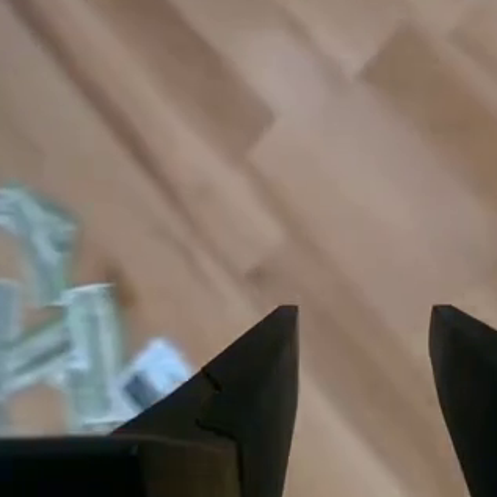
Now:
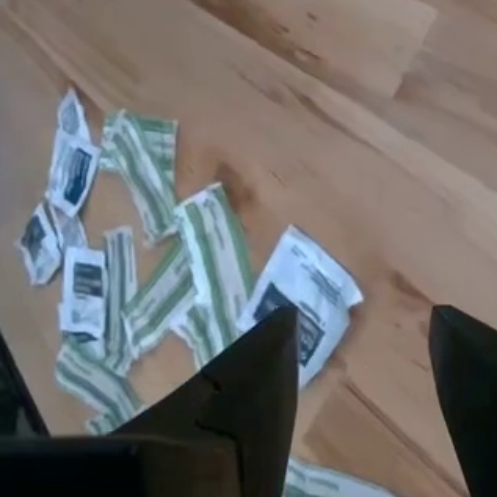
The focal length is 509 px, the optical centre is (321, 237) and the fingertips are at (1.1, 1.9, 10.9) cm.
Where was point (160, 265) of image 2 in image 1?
[44, 324]
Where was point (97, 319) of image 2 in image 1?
out of view
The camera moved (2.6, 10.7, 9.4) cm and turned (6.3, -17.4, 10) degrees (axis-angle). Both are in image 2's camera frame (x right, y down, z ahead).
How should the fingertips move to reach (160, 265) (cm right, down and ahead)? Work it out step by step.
In image 1: (44, 324)
Lens distortion: small
Corrected for the turn = (44, 324) rotated by (-6.3, 17.4, -10) degrees = (237, 402)
Disparity in y = 402 − 265 = 137 px
Pixels from centre = 402 − 237 = 165 px
Depth = (focal length × move down − pixels from centre × move ahead) ÷ disparity = (509 × 10.7 − 165 × 9.4) ÷ 137 = (5446.3 − 1551) ÷ 137 = 3895.3 ÷ 137 = 28.4 cm
Right of the camera = (x − centre x) × depth ÷ focal length = (160 − 321) × 28.4 ÷ 509 = -9.0 cm
Down from the camera = (y − centre y) × depth ÷ focal length = (265 − 237) × 28.4 ÷ 509 = 1.6 cm
From the fingertips = (right, down, depth) − fingertips = (-9.0, 1.6, 28.4) − (1.1, 1.9, 10.9) = (-10.1, -0.3, 17.5) cm
Is that point where the fingertips would close? no
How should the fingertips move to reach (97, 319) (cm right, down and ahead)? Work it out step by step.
In image 1: out of view, so can't triangulate
Depth by eye ≈ 32.0 cm
Right of the camera = (x − centre x) × depth ÷ focal length = (97 − 321) × 32.0 ÷ 509 = -14.1 cm
Down from the camera = (y − centre y) × depth ÷ focal length = (319 − 237) × 32.0 ÷ 509 = 5.2 cm
From the fingertips = (right, down, depth) − fingertips = (-14.1, 5.2, 32.0) − (1.1, 1.9, 10.9) = (-15.2, 3.3, 21.1) cm
Is that point where the fingertips would close? no
